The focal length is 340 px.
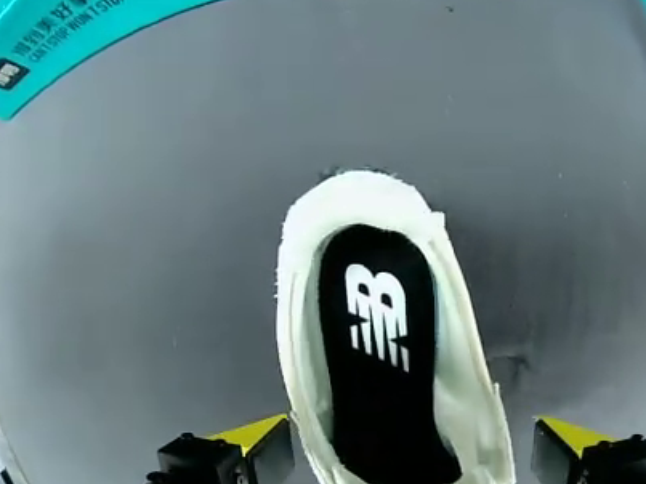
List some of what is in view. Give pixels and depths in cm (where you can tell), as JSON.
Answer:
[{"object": "black insole", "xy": [375, 363], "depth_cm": 16.3}, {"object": "shoe", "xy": [306, 290]}]

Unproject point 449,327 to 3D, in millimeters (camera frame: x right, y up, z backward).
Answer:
(53, -36, -131)

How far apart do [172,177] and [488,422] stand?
0.800 ft

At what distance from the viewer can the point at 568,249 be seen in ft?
0.614

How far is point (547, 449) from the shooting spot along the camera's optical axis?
0.230ft

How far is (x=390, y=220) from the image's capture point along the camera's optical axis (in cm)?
10.4

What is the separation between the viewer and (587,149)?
0.607ft

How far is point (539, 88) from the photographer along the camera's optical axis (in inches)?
7.50

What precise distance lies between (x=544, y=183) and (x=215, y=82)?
24.4 centimetres

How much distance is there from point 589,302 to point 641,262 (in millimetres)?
66

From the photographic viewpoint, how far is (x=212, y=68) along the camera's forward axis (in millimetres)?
224

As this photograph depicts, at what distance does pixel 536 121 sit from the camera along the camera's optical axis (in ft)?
0.627

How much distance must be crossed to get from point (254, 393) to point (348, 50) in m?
0.244

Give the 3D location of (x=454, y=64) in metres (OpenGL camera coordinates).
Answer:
(0.080, 0.127, -0.199)

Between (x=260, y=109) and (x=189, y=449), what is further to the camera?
(x=260, y=109)

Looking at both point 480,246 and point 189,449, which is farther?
point 480,246

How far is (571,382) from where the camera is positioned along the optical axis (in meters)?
0.184
